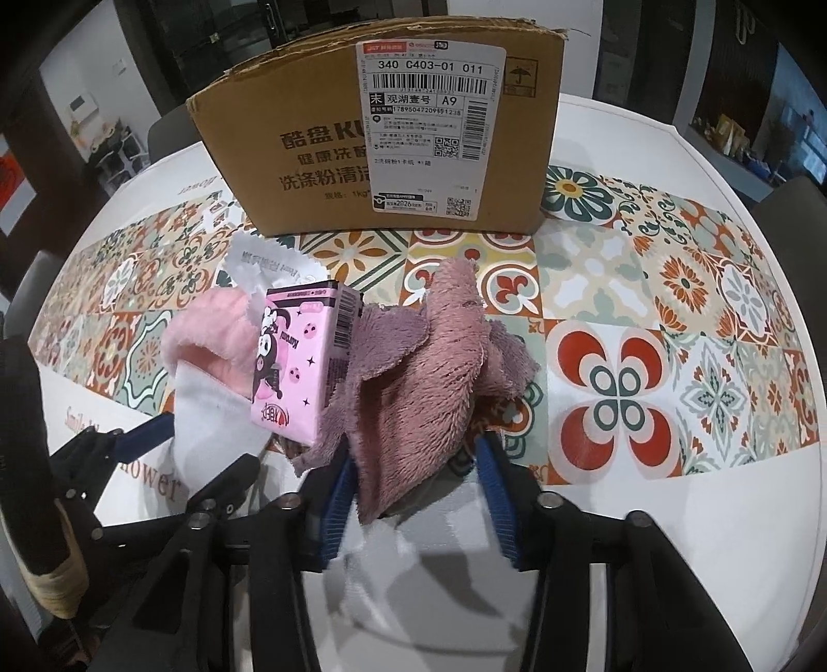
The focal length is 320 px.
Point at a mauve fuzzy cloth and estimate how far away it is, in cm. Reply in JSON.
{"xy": [420, 367], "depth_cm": 11.2}
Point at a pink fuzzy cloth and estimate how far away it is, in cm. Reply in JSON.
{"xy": [213, 334], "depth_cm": 13.9}
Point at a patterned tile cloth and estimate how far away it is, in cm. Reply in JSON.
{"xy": [647, 304], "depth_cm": 18.0}
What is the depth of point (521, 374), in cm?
15.3
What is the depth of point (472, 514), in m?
0.14
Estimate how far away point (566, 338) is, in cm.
17.6
